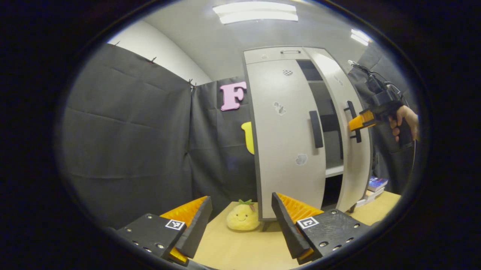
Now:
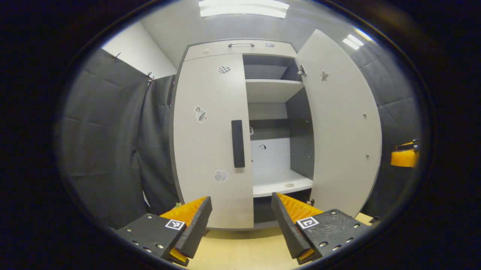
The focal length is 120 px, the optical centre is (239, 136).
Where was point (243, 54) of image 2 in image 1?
[297, 60]
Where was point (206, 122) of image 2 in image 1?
[286, 114]
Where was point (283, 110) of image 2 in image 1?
[330, 107]
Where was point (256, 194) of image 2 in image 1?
[327, 175]
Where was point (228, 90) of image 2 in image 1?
[297, 89]
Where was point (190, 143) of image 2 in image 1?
[273, 132]
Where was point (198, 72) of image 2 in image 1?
[265, 74]
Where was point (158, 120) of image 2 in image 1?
[210, 122]
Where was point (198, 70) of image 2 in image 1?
[265, 73]
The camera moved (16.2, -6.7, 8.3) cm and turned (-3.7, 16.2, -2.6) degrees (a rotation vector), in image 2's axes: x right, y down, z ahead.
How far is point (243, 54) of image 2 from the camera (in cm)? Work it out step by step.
Same point in image 1: (297, 60)
Lens distortion: too large to triangulate
Depth ≈ 40.4 cm
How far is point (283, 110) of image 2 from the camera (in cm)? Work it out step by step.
Same point in image 1: (330, 107)
Lens distortion: too large to triangulate
Depth ≈ 67.2 cm
